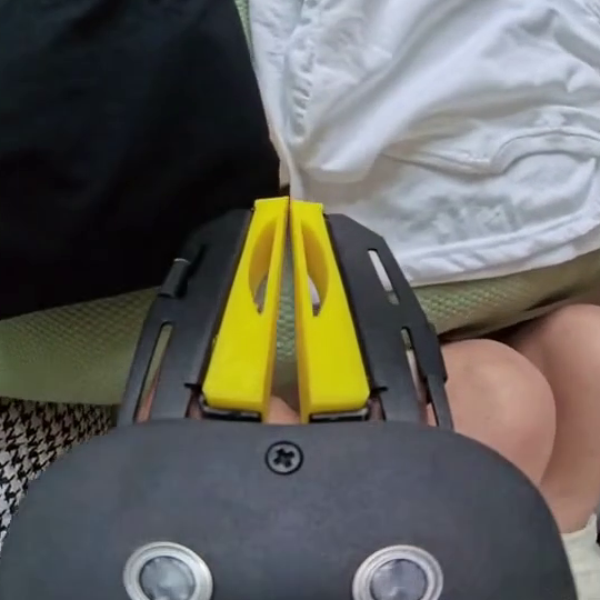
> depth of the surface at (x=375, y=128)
21.0 centimetres.
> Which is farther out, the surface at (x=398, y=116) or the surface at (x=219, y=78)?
The surface at (x=398, y=116).
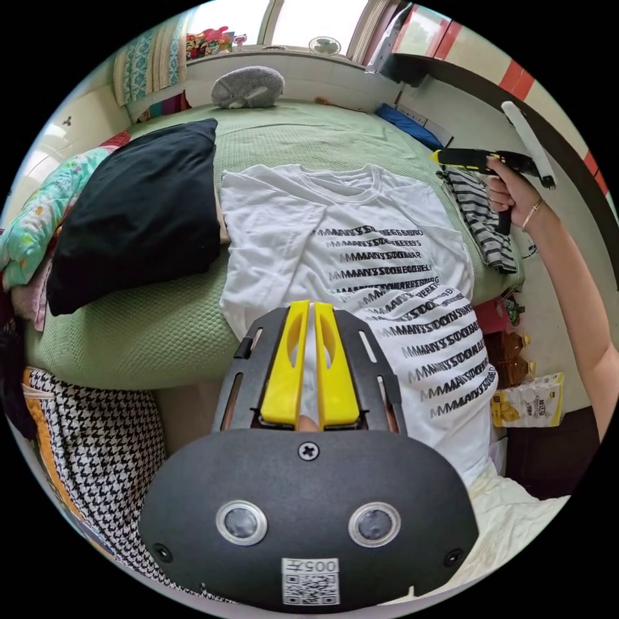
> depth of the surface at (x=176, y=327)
21.0 centimetres.
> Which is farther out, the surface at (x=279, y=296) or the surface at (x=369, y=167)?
The surface at (x=369, y=167).
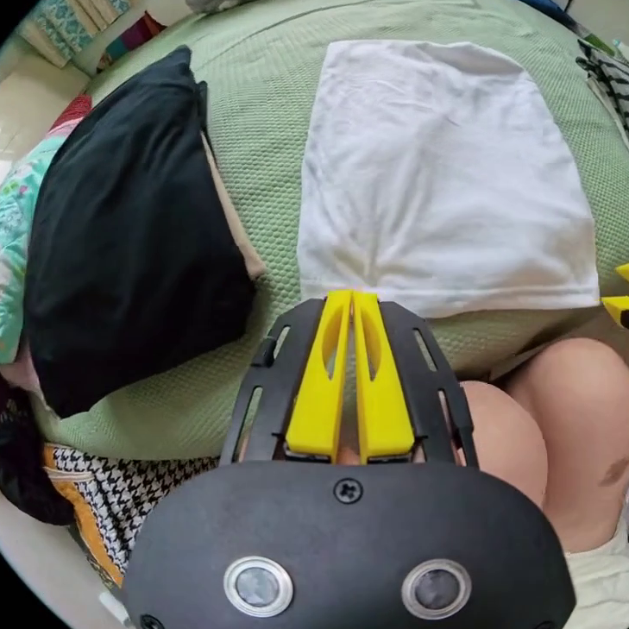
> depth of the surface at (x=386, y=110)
20.4 centimetres.
